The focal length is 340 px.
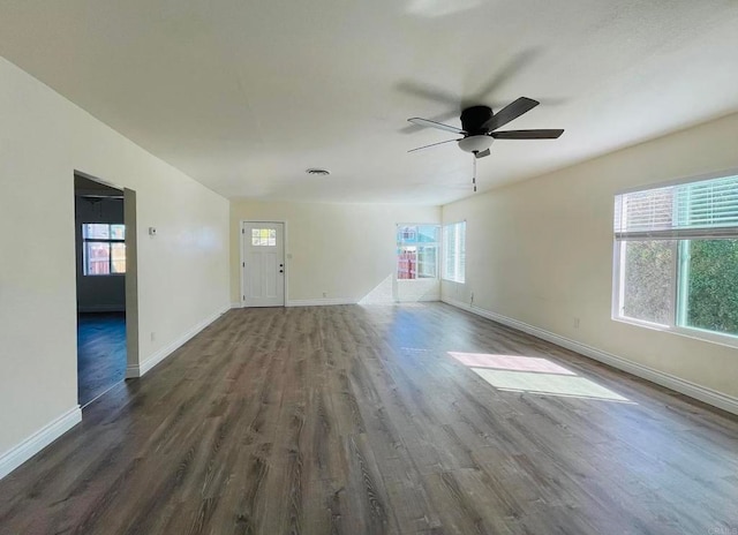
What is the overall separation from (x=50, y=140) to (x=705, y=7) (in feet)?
12.4

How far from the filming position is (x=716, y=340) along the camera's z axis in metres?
2.90

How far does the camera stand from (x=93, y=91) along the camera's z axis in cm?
231

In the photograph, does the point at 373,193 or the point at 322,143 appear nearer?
the point at 322,143

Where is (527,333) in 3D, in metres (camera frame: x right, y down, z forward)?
(2.42, 1.01, 5.23)

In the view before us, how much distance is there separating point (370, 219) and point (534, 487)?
650 cm

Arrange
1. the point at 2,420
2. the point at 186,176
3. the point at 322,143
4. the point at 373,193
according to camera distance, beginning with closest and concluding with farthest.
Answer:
the point at 2,420
the point at 322,143
the point at 186,176
the point at 373,193

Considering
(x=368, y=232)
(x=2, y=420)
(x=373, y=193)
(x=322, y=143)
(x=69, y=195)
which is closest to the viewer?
(x=2, y=420)

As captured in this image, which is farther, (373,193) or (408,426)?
(373,193)

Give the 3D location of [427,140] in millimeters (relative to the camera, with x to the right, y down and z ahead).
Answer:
(567, -1240, 3332)

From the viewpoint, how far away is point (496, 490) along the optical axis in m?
1.84

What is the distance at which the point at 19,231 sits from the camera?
206cm

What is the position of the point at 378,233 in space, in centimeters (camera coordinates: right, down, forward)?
(23, -79, 794)

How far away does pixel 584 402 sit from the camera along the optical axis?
114 inches

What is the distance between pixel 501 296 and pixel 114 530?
5.66 m

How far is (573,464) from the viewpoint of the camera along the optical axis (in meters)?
2.06

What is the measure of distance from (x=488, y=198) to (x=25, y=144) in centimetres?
607

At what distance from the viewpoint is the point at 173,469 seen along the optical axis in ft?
6.57

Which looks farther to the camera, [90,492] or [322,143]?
[322,143]

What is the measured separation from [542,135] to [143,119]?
3174 mm

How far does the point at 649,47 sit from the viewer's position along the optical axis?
186 cm

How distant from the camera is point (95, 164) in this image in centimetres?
278

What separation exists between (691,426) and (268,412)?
3.17m
